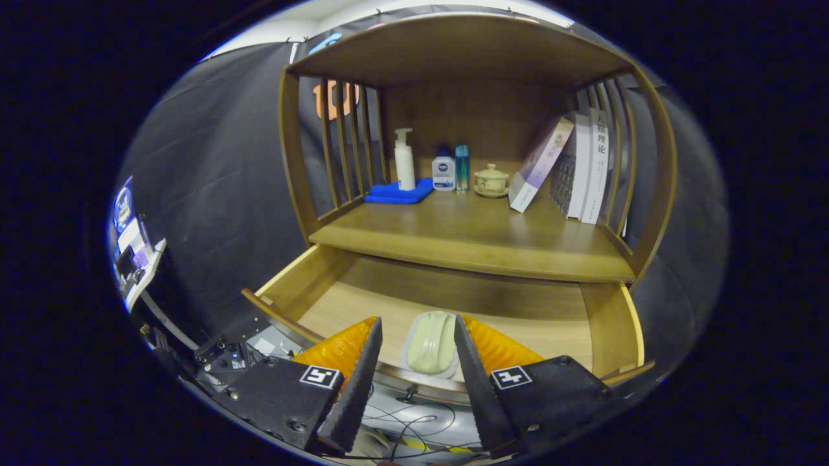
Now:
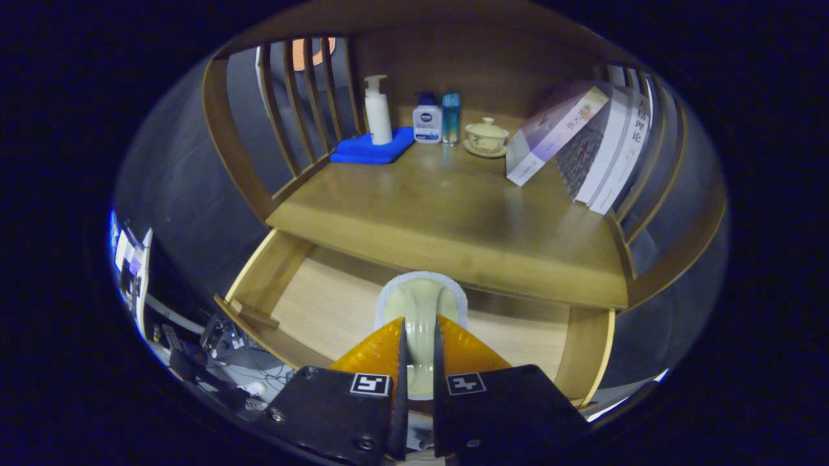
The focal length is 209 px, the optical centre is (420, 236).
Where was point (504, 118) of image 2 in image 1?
[503, 163]
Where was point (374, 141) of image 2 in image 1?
[401, 187]
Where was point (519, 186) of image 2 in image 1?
[521, 212]
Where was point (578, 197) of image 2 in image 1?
[569, 213]
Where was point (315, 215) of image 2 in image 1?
[357, 233]
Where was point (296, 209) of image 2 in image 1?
[338, 229]
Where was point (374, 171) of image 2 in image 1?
[402, 210]
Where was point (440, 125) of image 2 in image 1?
[453, 173]
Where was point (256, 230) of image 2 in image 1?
[271, 273]
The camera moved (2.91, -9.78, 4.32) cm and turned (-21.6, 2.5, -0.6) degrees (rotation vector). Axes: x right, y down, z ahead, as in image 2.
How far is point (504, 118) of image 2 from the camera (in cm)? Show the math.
Same point in image 1: (503, 163)
Lens distortion: too large to triangulate
Depth by eye: about 32.8 cm
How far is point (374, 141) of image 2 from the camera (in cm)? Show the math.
Same point in image 1: (401, 187)
Lens distortion: too large to triangulate
Depth by eye: about 38.2 cm
